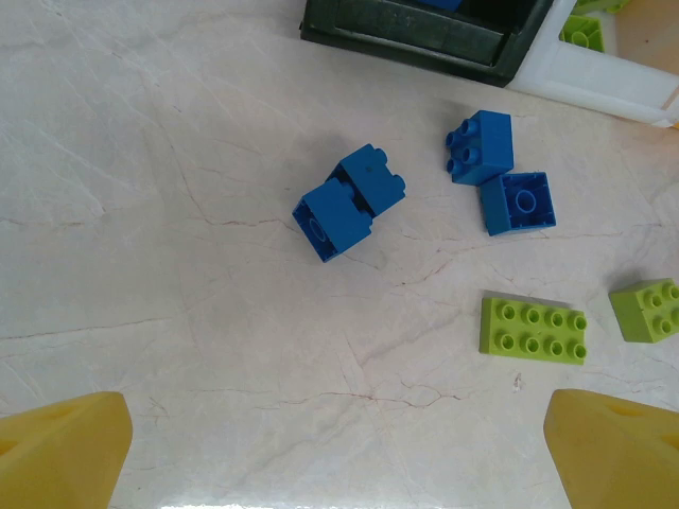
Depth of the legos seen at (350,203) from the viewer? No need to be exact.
19 centimetres
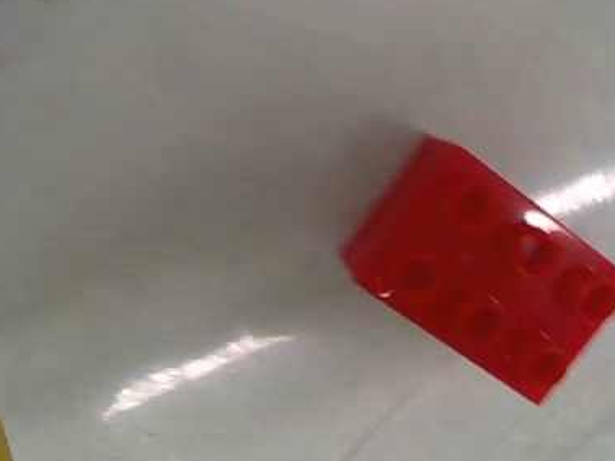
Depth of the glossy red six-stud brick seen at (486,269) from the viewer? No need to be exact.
12 centimetres
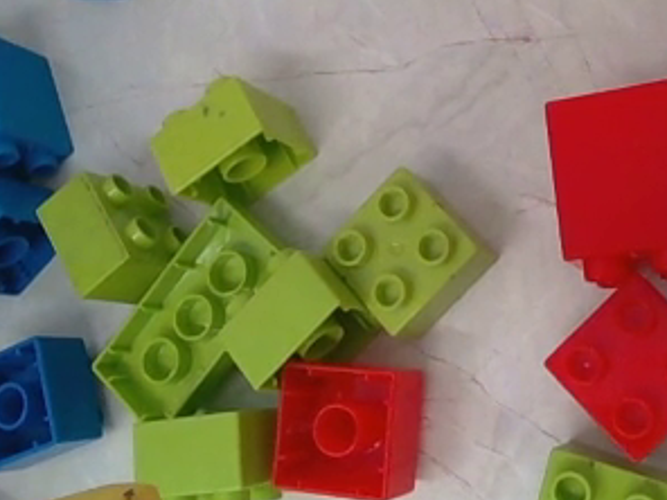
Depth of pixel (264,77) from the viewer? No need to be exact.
28 centimetres
